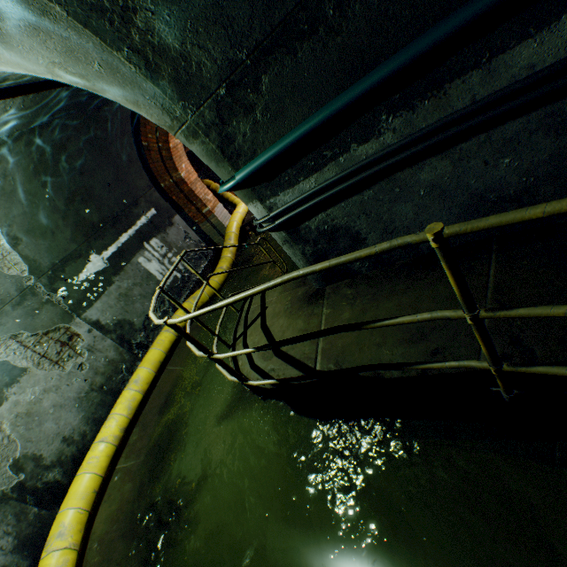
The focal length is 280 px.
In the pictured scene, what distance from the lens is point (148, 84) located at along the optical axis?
216 cm

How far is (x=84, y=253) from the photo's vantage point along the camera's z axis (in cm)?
592

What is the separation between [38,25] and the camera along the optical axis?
69.4 inches

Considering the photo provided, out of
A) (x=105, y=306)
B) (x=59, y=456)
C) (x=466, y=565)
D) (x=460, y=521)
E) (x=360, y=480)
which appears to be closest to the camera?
(x=466, y=565)

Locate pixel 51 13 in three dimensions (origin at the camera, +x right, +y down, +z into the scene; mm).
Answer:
(-1407, -1638, 1722)

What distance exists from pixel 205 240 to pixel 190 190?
5.23ft

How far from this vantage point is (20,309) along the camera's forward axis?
477 centimetres

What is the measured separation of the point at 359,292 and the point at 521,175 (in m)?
1.62

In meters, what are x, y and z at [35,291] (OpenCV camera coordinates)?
(-4.39, 0.15, 5.02)

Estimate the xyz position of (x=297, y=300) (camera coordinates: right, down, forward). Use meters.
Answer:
(0.18, 0.23, 3.69)

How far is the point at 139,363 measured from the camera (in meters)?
6.13

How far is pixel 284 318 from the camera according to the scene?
3.58 m

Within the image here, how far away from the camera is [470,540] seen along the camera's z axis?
6.64 ft

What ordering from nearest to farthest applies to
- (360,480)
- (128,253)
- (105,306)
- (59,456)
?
(360,480), (59,456), (105,306), (128,253)

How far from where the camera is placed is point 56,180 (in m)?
5.32

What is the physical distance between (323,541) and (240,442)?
1.70 m

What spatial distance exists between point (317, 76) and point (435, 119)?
891mm

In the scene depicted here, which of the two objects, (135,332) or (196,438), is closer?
(196,438)

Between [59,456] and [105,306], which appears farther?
[105,306]

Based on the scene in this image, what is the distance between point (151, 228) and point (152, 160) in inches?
76.7

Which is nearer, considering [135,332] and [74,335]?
[74,335]

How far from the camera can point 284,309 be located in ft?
12.2

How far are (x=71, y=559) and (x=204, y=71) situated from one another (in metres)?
5.46
